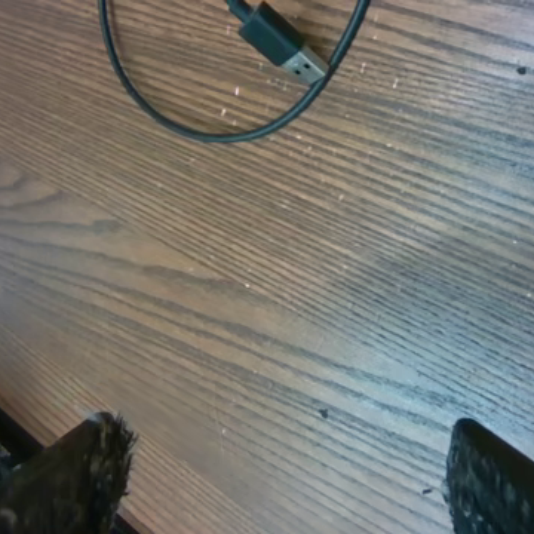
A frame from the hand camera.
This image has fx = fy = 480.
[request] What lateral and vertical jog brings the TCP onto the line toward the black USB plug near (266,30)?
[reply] 1 centimetre left and 8 centimetres up
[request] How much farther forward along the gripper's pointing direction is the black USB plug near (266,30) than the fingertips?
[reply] roughly 10 centimetres
